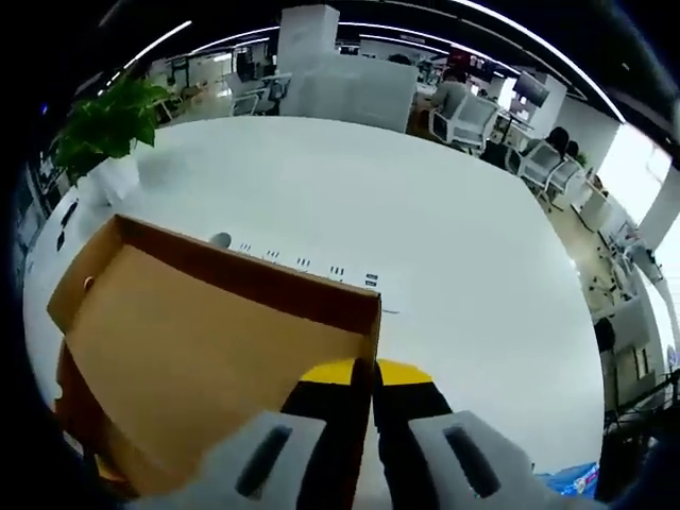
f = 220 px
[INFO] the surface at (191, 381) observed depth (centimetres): 11.0
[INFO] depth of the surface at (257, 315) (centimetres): 14.6
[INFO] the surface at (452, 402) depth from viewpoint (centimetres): 18.0
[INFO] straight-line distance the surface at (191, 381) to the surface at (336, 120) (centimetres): 83.1
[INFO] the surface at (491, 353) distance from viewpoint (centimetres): 21.7
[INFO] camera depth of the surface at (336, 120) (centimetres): 69.5
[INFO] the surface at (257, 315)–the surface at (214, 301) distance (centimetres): 4.1
